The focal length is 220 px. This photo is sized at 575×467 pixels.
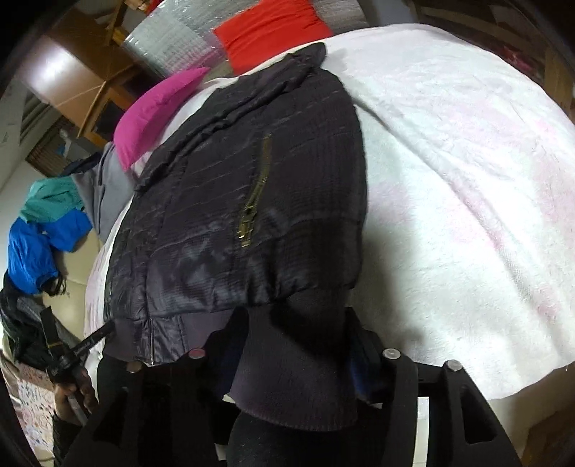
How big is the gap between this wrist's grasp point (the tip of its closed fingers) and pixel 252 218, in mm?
78

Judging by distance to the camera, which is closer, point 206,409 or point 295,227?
point 206,409

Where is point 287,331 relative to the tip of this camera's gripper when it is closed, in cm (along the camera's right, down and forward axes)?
(-0.3, 0.6, -1.6)

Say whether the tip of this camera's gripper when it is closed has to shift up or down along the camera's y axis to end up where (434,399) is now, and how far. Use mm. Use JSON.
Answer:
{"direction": "down", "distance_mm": 18}

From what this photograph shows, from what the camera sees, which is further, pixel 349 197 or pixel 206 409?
pixel 349 197

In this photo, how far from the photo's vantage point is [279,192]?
0.163 metres

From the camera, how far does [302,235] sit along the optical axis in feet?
0.427

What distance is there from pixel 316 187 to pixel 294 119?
0.116m

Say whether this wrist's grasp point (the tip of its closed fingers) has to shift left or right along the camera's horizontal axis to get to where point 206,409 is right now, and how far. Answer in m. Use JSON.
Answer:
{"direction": "left", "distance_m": 0.025}

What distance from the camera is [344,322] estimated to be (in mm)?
108

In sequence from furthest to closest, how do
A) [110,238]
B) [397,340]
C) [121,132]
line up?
1. [110,238]
2. [121,132]
3. [397,340]

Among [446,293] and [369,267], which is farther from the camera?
[369,267]

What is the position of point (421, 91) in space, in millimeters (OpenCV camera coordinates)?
(148, -180, 167)

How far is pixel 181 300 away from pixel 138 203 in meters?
0.351

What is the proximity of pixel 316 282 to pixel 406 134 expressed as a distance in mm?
160

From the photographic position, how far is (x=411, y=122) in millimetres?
162

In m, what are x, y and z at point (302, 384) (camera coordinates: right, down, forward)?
(0.006, 0.066, 0.095)

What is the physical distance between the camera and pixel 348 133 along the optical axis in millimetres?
153

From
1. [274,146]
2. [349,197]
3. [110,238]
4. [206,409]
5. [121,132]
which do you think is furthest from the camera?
[110,238]

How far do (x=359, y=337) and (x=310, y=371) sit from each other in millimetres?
31

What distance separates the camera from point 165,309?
0.588ft

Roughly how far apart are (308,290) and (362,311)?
3.7cm

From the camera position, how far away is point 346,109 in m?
0.167

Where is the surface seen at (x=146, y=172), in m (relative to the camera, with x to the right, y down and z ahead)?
(-0.306, -0.167, 0.375)

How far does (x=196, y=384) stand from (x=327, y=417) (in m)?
0.064

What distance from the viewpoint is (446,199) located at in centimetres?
12.3

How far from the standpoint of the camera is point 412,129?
0.159 metres
